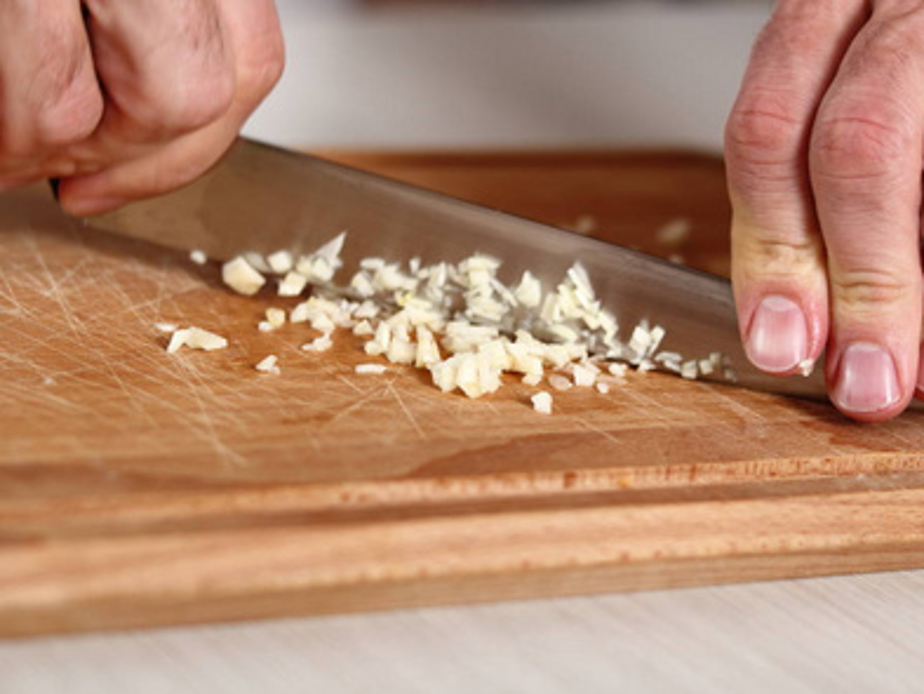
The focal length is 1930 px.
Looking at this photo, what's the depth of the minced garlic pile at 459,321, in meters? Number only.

0.376

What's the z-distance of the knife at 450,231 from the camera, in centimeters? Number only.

37.8

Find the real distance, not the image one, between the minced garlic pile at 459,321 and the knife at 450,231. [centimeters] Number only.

1.8

